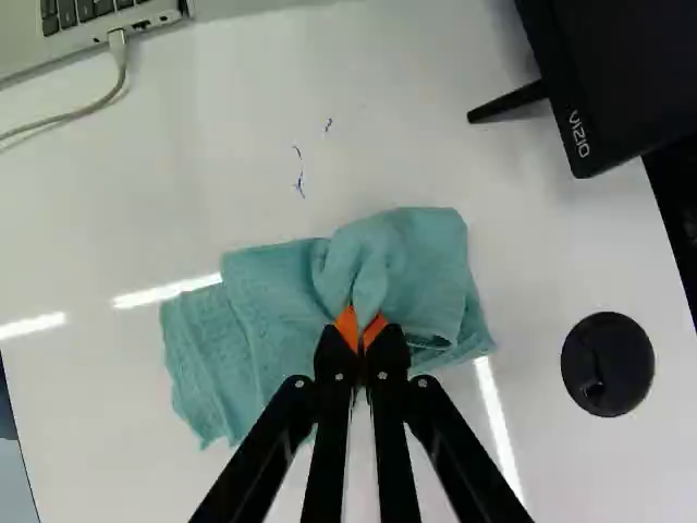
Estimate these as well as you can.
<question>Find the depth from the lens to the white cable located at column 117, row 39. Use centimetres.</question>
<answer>approx. 21.5 centimeters</answer>
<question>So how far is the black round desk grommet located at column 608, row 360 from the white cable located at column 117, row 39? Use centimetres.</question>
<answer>approx. 51.0 centimeters</answer>
